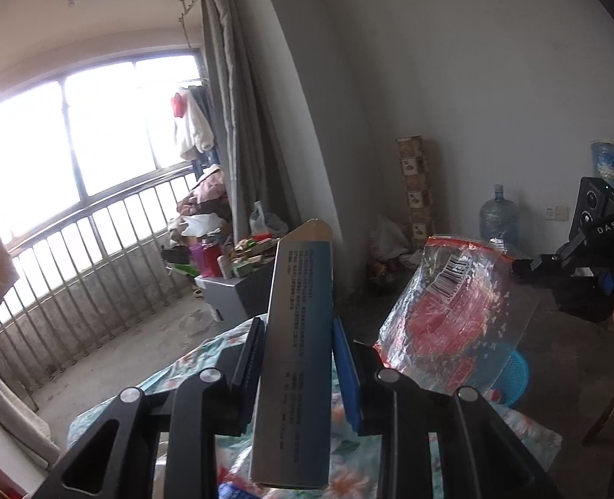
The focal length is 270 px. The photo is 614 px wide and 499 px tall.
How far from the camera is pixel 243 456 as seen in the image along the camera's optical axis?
0.257 meters

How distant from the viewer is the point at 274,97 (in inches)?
51.18

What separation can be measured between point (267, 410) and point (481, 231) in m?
1.569

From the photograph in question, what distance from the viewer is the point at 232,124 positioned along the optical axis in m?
1.259

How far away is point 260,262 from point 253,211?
13.86 inches

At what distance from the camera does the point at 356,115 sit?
59.65 inches

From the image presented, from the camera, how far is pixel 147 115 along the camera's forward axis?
1893 mm

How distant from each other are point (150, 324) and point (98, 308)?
0.487m

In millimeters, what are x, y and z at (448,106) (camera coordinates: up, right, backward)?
(848, 839, -1253)

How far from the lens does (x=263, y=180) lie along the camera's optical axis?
146.9 centimetres

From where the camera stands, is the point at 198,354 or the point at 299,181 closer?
the point at 198,354

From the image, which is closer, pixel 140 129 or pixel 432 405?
pixel 432 405

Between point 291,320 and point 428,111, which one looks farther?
point 428,111

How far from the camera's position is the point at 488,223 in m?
1.197

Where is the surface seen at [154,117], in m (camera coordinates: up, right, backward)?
(1.236, -1.382, -1.943)

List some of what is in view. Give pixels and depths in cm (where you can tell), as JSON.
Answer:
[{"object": "long grey-blue carton box", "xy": [295, 360], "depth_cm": 10.1}, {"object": "balcony railing", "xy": [77, 274], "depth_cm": 149.3}, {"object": "floral bed cover", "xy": [338, 487], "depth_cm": 20.3}, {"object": "water jug", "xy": [499, 217]}, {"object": "blue basket", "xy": [512, 378]}, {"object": "grey cabinet", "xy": [234, 295], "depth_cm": 107.8}]

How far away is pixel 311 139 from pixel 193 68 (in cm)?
198.9

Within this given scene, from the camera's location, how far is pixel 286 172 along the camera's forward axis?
1.500 meters
